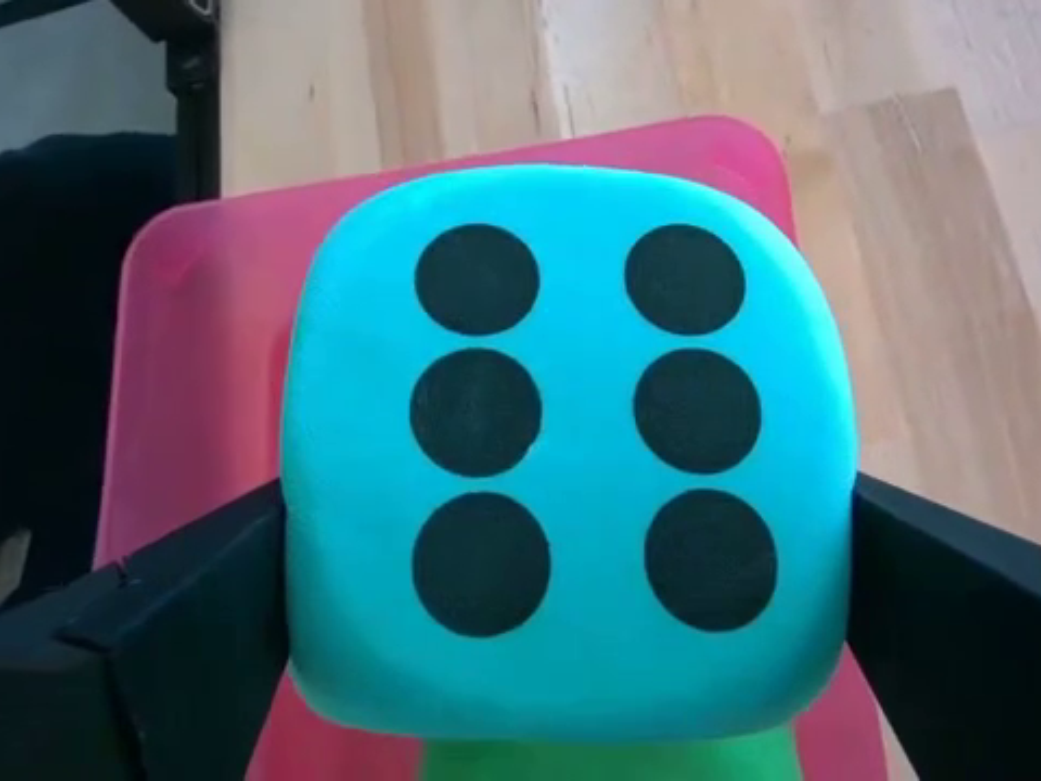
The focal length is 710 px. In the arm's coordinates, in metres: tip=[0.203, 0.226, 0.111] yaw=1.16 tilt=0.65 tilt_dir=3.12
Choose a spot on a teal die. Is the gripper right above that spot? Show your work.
Teal die: at (569, 443)
Spot straight below the gripper: (578, 507)
Offset right in the image: about 0.004 m
Offset up in the image: about 0.007 m
Image right, in the arm's axes = (cos(yaw), sin(yaw)) = (cos(1.16), sin(1.16)) = (0.399, 0.917)
Image up, in the arm's axes = (-sin(yaw), cos(yaw)) = (-0.917, 0.399)
Move = offset right * image right + offset up * image up = 0.004 * (0.399, 0.917) + 0.007 * (-0.917, 0.399) = (-0.005, 0.006) m
New position = tip + move = (0.203, 0.226) + (-0.005, 0.006) = (0.198, 0.232) m
Distance to move = sqrt((-0.005)^2 + 0.006^2) = 0.008 m
Lined up (within 0.02 m)? 0.008 < 0.02, so yes
